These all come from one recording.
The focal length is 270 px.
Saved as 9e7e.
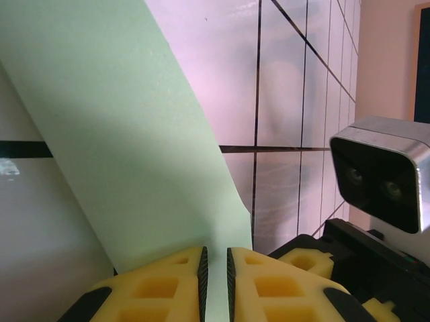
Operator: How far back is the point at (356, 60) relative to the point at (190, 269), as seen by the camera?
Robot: approx. 479 mm
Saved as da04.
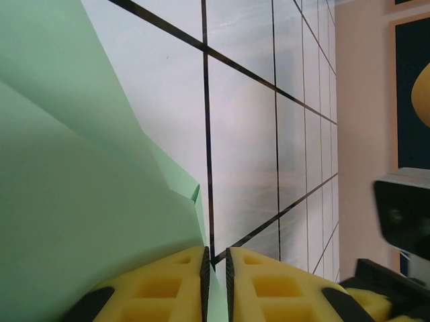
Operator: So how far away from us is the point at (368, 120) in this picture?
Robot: approx. 564 mm
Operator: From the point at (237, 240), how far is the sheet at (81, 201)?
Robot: approx. 101 mm
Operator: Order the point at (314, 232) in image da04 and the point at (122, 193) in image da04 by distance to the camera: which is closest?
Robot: the point at (122, 193) in image da04
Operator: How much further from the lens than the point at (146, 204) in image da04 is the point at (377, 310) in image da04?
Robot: approx. 43 mm
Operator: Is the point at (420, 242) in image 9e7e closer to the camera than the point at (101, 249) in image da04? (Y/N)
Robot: N
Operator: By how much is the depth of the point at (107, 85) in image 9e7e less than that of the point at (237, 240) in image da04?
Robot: 84 mm
